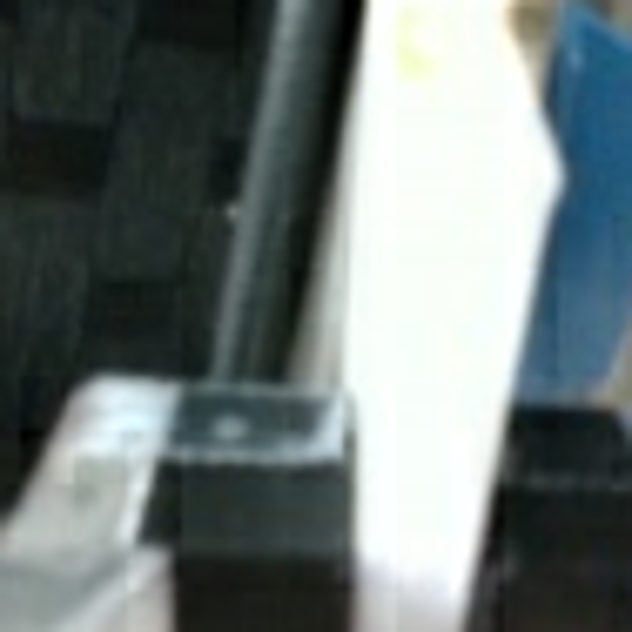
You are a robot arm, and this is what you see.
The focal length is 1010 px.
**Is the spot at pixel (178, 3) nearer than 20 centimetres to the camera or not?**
No

